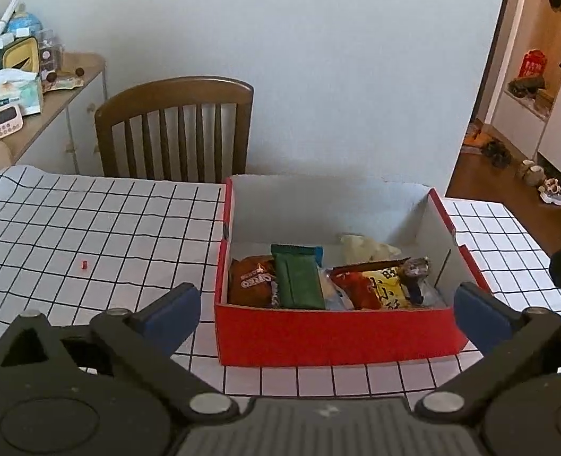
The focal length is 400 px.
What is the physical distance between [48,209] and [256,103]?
32.32 inches

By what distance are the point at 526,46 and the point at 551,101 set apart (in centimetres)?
60.7

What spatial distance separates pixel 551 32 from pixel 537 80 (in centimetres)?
43.4

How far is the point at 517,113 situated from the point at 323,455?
314.3 cm

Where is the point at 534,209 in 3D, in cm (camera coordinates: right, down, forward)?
(156.0, -8.3, 209.0)

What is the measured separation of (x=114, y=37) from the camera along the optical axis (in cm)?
105.7

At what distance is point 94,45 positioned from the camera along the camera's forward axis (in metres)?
1.063

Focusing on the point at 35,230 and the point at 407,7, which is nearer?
the point at 35,230

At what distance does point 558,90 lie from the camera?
6.954 ft

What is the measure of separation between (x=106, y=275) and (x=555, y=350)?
51.0 cm

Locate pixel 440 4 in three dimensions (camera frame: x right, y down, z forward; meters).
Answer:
(0.496, -0.705, 1.037)

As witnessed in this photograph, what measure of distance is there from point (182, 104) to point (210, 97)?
3.19 inches

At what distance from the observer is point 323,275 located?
0.451m

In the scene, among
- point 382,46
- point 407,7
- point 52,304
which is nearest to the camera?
point 52,304

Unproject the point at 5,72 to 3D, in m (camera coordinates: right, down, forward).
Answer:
(-0.664, -0.338, 0.715)

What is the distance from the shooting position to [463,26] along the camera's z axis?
3.551 feet

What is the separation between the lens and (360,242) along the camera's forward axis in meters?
0.530

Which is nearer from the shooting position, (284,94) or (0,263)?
(0,263)

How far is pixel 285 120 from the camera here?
1.284m

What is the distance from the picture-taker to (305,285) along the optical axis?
1.392 feet

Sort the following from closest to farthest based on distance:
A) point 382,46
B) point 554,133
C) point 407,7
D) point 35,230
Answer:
point 35,230 → point 407,7 → point 382,46 → point 554,133

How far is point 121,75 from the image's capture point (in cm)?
113.7
